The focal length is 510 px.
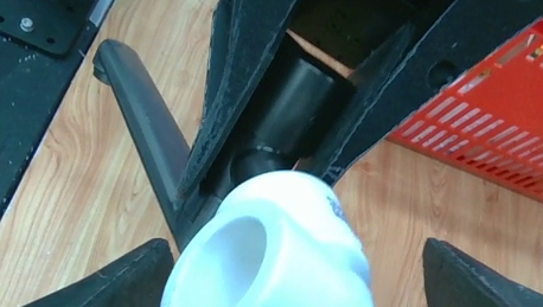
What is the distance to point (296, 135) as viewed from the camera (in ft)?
0.532

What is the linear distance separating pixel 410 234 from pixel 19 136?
0.368 metres

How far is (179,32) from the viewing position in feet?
1.686

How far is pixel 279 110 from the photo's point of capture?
160mm

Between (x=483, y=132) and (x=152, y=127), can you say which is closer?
(x=152, y=127)

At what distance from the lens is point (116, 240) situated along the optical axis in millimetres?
400

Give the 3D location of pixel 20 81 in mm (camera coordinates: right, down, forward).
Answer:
(-201, -57, 425)

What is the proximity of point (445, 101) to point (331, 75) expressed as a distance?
34.2cm

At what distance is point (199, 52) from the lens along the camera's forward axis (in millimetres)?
512

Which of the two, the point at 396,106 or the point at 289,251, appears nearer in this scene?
the point at 289,251

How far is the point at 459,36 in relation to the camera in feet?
0.445

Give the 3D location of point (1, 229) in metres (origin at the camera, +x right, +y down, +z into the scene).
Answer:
(-0.194, 0.055, 0.373)

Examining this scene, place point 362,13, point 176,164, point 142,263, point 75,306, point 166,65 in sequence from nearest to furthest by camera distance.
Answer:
point 75,306 → point 142,263 → point 362,13 → point 176,164 → point 166,65

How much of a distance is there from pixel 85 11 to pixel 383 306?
38.1 cm

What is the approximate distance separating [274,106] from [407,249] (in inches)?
15.28

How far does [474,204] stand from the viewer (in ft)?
1.869

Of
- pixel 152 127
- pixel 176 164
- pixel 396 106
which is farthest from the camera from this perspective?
pixel 152 127

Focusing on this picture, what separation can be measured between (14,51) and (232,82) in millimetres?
352

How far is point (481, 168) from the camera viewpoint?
569 mm

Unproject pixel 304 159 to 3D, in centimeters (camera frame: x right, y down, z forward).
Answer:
(1.1, 0.2, 17.1)

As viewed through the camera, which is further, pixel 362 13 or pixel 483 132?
pixel 483 132

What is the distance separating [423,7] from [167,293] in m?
0.105

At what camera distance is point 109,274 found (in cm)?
11.6
